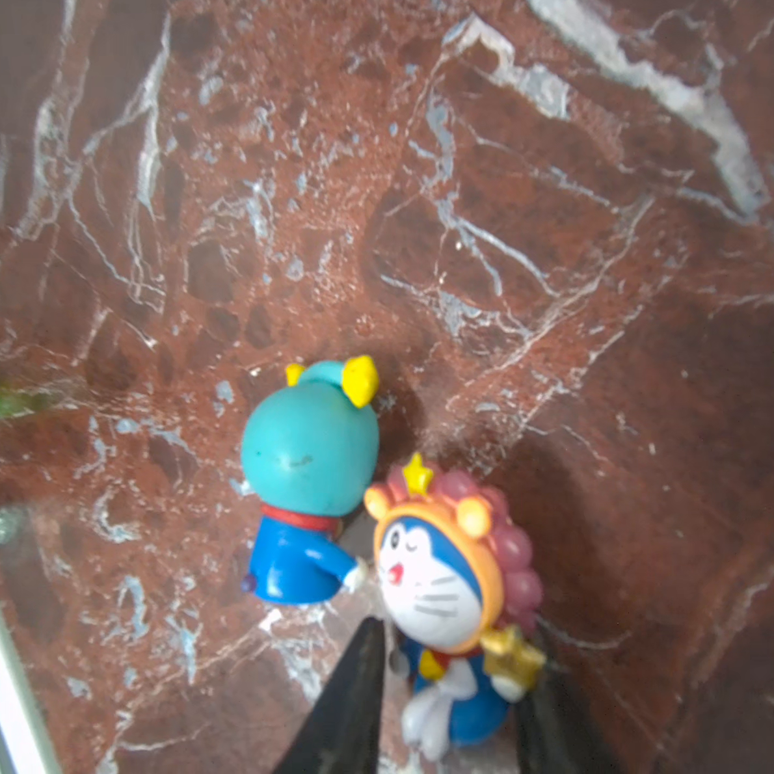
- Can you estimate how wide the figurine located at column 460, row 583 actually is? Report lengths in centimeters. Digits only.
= 2.8
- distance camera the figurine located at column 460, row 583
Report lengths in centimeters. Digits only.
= 7.5
